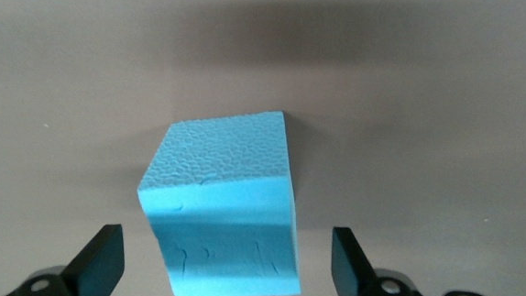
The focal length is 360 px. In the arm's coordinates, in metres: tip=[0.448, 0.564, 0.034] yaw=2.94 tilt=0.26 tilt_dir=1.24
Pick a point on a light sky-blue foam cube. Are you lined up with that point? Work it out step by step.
Light sky-blue foam cube: pixel (223, 206)
Where the gripper would land: (230, 234)
Error right in the image ~ -0.001 m
Error up in the image ~ 0.027 m
Image right, in the arm's axes = (cos(yaw), sin(yaw)) = (cos(2.94), sin(2.94)) = (-0.980, 0.200)
Image up, in the arm's axes = (-sin(yaw), cos(yaw)) = (-0.200, -0.980)
Move = error right * image right + error up * image up = -0.001 * (-0.980, 0.200) + 0.027 * (-0.200, -0.980) = (-0.004, -0.027) m
Goal = tip + move = (0.448, 0.564) + (-0.004, -0.027) = (0.444, 0.537) m
Distance to move = sqrt((-0.004)**2 + (-0.027)**2) = 0.027 m
Lined up (within 0.02 m)? 0.027 >= 0.02, so no
